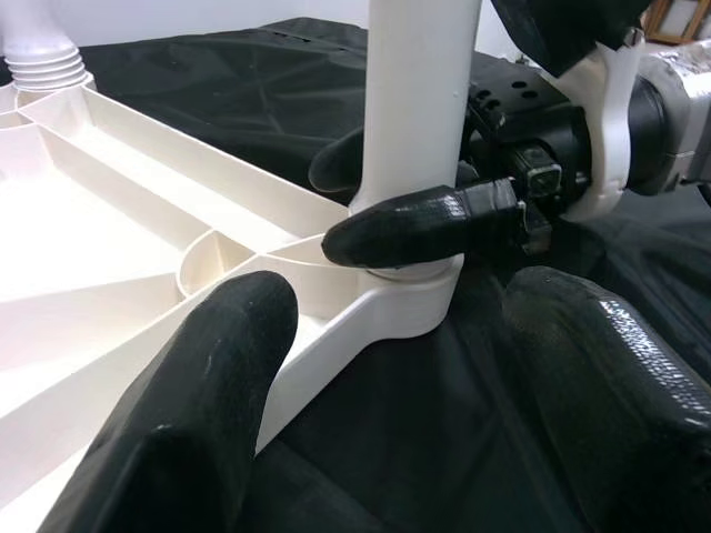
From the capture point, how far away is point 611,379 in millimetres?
62

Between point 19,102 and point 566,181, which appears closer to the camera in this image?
point 566,181

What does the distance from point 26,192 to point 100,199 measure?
0.155 feet

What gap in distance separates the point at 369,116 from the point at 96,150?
0.739 ft

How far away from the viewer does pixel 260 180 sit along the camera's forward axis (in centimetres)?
22.4

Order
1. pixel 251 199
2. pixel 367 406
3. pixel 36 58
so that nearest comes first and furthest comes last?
pixel 367 406 < pixel 251 199 < pixel 36 58

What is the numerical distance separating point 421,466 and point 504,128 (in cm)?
11.7

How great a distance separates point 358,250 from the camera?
0.149 metres

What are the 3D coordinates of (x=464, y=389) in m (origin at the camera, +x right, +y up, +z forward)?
(0.040, -0.047, 0.170)

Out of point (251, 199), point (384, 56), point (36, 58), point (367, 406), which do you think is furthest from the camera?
point (36, 58)

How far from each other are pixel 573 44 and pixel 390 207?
72mm

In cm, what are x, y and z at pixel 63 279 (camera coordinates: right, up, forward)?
(-13.3, -0.6, 20.0)

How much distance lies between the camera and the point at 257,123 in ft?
1.106

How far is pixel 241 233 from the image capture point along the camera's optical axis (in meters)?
0.223

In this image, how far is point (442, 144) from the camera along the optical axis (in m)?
0.146

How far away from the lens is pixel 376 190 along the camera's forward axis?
6.16 inches

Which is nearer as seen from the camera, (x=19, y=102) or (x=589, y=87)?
(x=589, y=87)

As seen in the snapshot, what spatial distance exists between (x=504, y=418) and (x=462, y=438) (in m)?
0.018

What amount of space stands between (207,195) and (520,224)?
172mm

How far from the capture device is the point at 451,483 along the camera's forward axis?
14.3 cm

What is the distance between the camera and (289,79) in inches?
16.36

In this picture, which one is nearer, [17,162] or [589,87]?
[589,87]

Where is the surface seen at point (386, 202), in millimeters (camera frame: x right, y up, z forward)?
(9, 21, 148)
